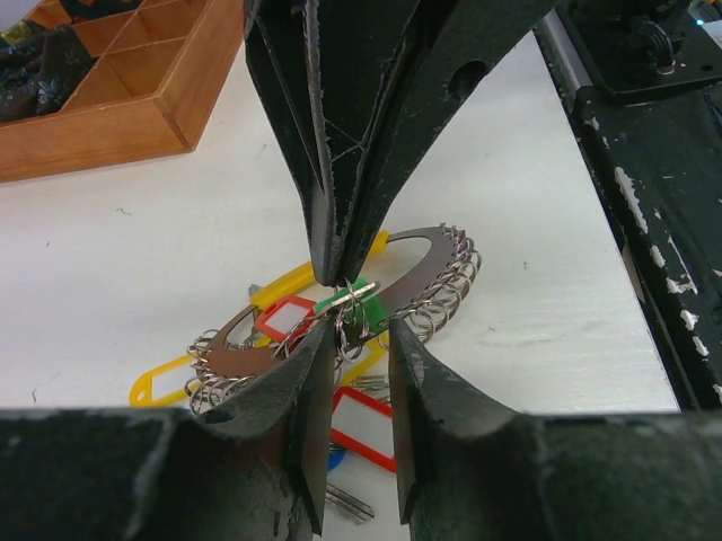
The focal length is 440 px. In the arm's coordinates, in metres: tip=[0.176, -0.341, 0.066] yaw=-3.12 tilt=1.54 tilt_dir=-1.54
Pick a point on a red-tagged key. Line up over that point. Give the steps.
Red-tagged key: pixel (287, 312)
Spot straight below the gripper: (365, 334)
Offset right in the picture ≈ -0.041 m
Offset up in the picture ≈ 0.028 m
Picture right, in the arm's axes = (cos(yaw), sin(yaw)) = (cos(-3.12), sin(-3.12)) = (-1.000, -0.022)
Picture up, in the arm's axes = (-sin(yaw), cos(yaw)) = (0.022, -1.000)
Move = offset right * picture right + offset up * picture up = -0.041 * (-1.000, -0.022) + 0.028 * (0.022, -1.000) = (0.042, -0.027) m
New position = tip + move = (0.176, -0.341) + (0.042, -0.027) = (0.218, -0.368) m
Length of the move = sqrt(0.042^2 + (-0.027)^2) = 0.050 m
Lined up before moving (within 0.02 m)? 0.050 >= 0.02, so no
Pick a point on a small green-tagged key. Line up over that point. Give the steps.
Small green-tagged key: pixel (375, 309)
Spot straight below the gripper: (365, 334)
Offset right in the picture ≈ 0.002 m
Offset up in the picture ≈ 0.013 m
Picture right, in the arm's axes = (cos(yaw), sin(yaw)) = (cos(-3.12), sin(-3.12)) = (-1.000, -0.022)
Picture up, in the arm's axes = (-sin(yaw), cos(yaw)) = (0.022, -1.000)
Move = offset right * picture right + offset up * picture up = 0.002 * (-1.000, -0.022) + 0.013 * (0.022, -1.000) = (-0.002, -0.013) m
New position = tip + move = (0.176, -0.341) + (-0.002, -0.013) = (0.174, -0.354) m
Length of the move = sqrt((-0.002)^2 + (-0.013)^2) = 0.013 m
Lined up before moving (within 0.02 m)? 0.013 < 0.02, so yes
